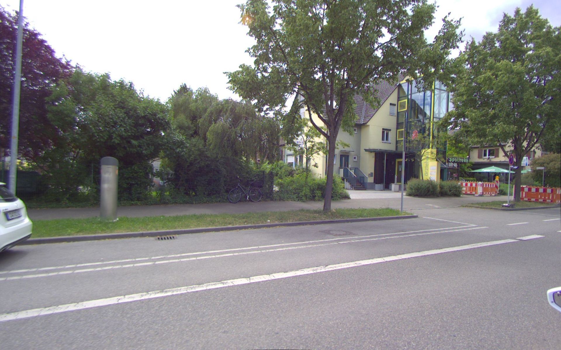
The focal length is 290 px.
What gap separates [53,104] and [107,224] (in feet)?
17.9

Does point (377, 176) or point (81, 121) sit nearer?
point (81, 121)

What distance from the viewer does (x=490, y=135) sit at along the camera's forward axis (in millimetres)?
17203

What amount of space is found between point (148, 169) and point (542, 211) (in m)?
18.4

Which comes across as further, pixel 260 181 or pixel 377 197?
pixel 377 197

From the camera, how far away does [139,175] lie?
11771 mm

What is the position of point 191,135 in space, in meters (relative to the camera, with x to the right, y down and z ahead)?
(-4.74, -2.09, 14.91)

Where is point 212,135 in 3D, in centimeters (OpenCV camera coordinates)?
(-289, -167, 1192)

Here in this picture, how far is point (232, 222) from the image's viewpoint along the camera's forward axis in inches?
338

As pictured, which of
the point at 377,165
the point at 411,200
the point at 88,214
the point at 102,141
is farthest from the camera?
the point at 377,165

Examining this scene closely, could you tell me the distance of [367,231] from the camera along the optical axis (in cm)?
802

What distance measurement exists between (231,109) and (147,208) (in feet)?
17.8

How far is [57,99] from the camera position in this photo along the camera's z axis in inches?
407

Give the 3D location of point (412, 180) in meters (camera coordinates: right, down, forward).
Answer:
(9.07, 0.22, 20.11)

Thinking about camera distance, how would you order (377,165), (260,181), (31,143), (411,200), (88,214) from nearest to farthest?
(88,214), (31,143), (260,181), (411,200), (377,165)

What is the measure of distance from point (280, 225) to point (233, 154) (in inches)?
266

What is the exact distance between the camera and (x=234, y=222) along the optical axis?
859 centimetres

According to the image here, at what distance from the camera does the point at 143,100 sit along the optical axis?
11.2 m

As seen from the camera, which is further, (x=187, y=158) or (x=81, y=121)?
(x=187, y=158)

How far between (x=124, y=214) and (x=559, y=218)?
16171 mm

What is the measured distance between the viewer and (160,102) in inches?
463

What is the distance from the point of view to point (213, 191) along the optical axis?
14883mm

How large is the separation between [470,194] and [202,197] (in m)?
19.9
